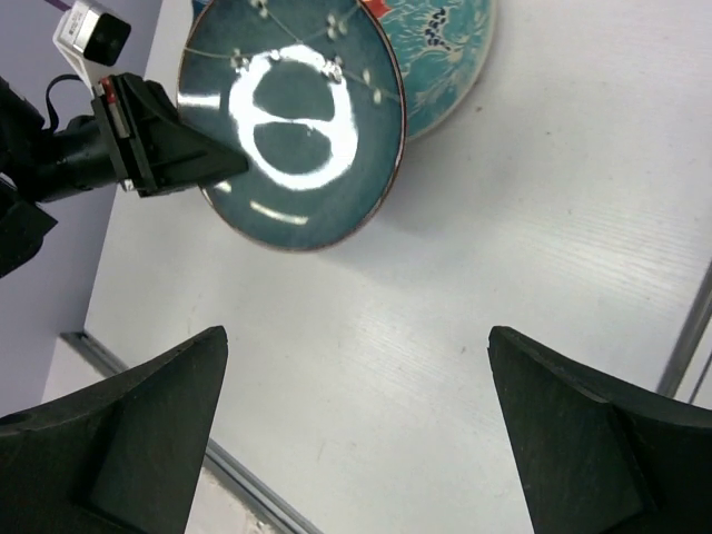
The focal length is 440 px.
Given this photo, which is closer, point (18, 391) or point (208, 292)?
point (208, 292)

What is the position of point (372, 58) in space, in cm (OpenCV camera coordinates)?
(0.8, -14.9, 30.6)

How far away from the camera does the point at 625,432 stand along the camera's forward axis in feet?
0.237

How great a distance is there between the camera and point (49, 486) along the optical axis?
65 mm

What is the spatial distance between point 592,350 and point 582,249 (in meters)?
0.085

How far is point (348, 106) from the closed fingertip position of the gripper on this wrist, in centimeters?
22.8

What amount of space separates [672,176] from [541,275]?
4.89 inches

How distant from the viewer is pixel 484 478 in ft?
1.323

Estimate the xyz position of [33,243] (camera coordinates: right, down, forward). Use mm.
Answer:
(-283, -23, 374)

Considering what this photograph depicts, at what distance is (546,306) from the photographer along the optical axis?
0.382 m

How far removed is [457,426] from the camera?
1.371 feet

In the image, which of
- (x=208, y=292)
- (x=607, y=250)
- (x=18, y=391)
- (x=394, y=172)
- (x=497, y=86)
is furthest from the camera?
(x=18, y=391)

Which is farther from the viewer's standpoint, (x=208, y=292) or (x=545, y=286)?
(x=208, y=292)

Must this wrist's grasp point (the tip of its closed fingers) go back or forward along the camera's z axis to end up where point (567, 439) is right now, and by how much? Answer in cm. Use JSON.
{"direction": "back", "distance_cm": 5.5}

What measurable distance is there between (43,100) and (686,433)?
831 millimetres

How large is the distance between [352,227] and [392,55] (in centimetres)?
12.7

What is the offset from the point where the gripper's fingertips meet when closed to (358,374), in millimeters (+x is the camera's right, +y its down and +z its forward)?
(-1, 90, 327)

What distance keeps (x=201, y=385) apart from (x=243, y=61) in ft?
1.004

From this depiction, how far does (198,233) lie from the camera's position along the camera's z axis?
0.617 metres

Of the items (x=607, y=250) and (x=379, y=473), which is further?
(x=379, y=473)

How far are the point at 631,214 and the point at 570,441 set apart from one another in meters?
0.323

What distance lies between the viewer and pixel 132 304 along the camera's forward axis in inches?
27.30

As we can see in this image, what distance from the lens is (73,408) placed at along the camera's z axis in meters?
0.082

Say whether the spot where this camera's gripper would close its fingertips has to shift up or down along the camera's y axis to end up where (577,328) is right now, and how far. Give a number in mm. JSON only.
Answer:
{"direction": "down", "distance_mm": 26}

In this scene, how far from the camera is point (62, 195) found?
0.387 meters

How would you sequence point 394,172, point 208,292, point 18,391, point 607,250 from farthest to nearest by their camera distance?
point 18,391 > point 208,292 > point 607,250 > point 394,172

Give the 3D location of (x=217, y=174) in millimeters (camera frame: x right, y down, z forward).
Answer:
(-124, -83, 376)
